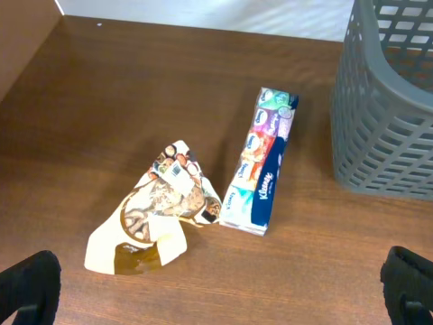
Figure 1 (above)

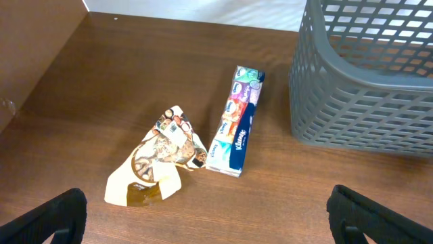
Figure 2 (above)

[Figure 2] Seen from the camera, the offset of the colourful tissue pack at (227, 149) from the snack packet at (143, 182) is 16.3 centimeters right, 6.1 centimeters up and 1.5 centimeters forward.
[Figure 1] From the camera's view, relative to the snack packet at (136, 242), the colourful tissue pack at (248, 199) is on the right.
